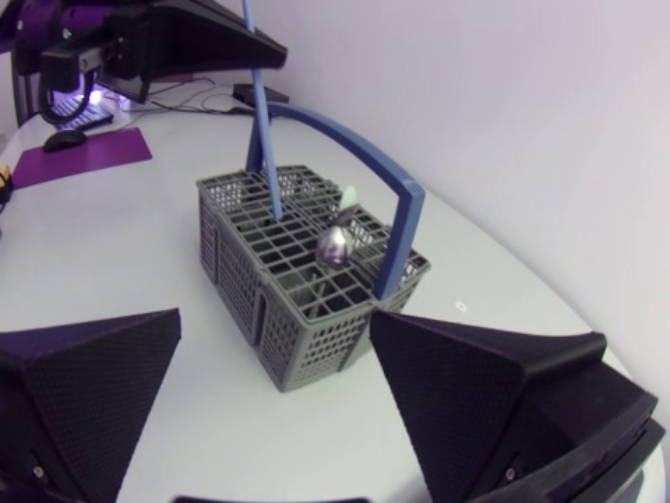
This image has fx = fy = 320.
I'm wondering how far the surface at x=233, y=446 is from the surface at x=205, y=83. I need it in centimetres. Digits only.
150.3
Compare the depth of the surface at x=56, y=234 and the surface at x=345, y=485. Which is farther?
surface at x=56, y=234
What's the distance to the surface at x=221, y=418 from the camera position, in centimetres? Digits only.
24.3
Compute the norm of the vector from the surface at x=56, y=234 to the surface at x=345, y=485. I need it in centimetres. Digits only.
50.2
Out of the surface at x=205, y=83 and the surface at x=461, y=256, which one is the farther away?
surface at x=205, y=83
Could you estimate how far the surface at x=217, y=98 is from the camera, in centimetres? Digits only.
104.6
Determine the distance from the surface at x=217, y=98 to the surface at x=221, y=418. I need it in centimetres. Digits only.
114.0
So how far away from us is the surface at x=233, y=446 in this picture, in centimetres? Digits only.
22.6
